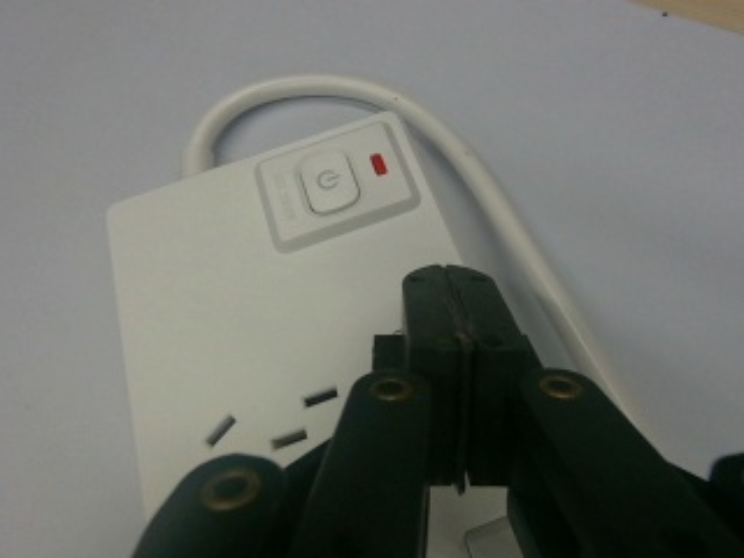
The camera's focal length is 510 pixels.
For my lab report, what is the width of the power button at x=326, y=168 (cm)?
1.3
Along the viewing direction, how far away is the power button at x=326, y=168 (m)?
0.131
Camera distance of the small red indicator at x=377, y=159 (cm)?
13.2
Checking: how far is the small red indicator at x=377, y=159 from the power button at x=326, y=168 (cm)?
1.3
